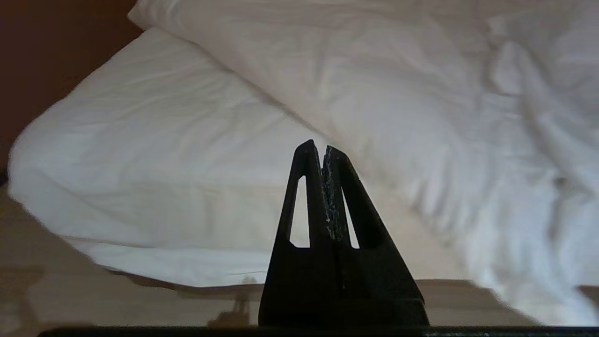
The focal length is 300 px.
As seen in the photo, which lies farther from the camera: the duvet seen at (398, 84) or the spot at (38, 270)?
spot at (38, 270)
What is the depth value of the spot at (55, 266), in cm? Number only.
93.1
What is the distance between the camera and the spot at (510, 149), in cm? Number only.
41.8
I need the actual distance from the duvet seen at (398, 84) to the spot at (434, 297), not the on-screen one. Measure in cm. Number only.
60.9
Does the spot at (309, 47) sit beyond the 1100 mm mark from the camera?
nope
